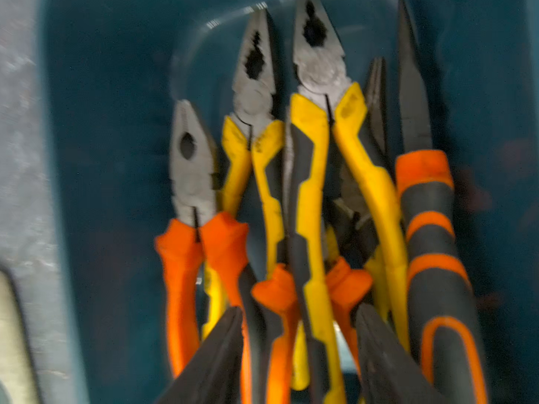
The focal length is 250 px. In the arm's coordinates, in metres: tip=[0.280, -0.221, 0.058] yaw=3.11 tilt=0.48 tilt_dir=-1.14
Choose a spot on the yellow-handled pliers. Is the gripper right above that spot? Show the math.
Yellow-handled pliers: pixel (329, 102)
Where the gripper would land: (295, 317)
Error right in the picture ≈ 0.011 m
Error up in the picture ≈ 0.080 m
Picture right, in the arm's axes = (cos(yaw), sin(yaw)) = (cos(3.11), sin(3.11)) = (-1.000, 0.032)
Picture up, in the arm's axes = (-sin(yaw), cos(yaw)) = (-0.032, -1.000)
Move = error right · picture right + error up · picture up = 0.011 · (-1.000, 0.032) + 0.080 · (-0.032, -1.000) = (-0.014, -0.080) m
Goal = tip + move = (0.280, -0.221) + (-0.014, -0.080) = (0.266, -0.301) m
Distance to move = √((-0.014)² + (-0.080)²) = 0.081 m
Lined up (within 0.02 m)? 0.081 ≥ 0.02, so no
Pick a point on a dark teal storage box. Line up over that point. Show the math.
Dark teal storage box: pixel (129, 17)
Where the gripper would land: (295, 317)
Error right in the picture ≈ -0.089 m
Error up in the picture ≈ 0.126 m
Picture right, in the arm's axes = (cos(yaw), sin(yaw)) = (cos(3.11), sin(3.11)) = (-1.000, 0.032)
Picture up, in the arm's axes = (-sin(yaw), cos(yaw)) = (-0.032, -1.000)
Move = error right · picture right + error up · picture up = -0.089 · (-1.000, 0.032) + 0.126 · (-0.032, -1.000) = (0.085, -0.129) m
Goal = tip + move = (0.280, -0.221) + (0.085, -0.129) = (0.365, -0.350) m
Distance to move = √(0.085² + (-0.129)²) = 0.154 m
Lined up to begin with (within 0.02 m)? 0.154 ≥ 0.02, so no
